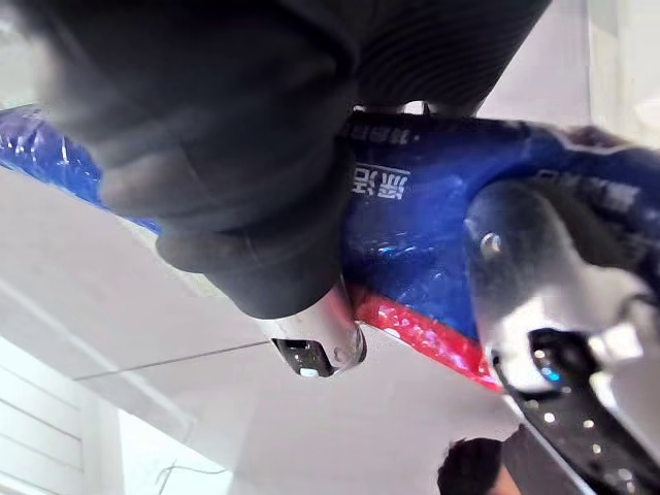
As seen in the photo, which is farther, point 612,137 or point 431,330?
point 431,330

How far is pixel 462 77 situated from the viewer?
0.075 metres

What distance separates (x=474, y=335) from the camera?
8.6 centimetres

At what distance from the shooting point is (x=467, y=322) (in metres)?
0.085

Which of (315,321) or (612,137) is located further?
(315,321)

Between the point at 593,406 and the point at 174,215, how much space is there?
0.087 metres

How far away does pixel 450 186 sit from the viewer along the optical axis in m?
0.079

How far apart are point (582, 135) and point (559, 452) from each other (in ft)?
0.217

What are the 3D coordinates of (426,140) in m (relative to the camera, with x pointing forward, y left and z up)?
(0.079, -0.027, 0.030)

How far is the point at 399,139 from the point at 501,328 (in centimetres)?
5.2

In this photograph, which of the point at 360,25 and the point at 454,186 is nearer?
the point at 360,25

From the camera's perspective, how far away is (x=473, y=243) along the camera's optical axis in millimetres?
72

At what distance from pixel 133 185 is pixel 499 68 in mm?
87

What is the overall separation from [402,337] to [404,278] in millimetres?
19

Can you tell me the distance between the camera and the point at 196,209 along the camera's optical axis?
2.58 inches

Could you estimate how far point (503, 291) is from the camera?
6.3cm

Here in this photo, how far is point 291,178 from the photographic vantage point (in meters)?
0.065

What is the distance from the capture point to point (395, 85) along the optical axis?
0.076 m

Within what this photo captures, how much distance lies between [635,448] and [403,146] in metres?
0.075

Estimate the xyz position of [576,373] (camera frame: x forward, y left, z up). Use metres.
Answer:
(0.054, -0.044, -0.020)

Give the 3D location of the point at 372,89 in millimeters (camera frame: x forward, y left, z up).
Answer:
(77, -13, 42)
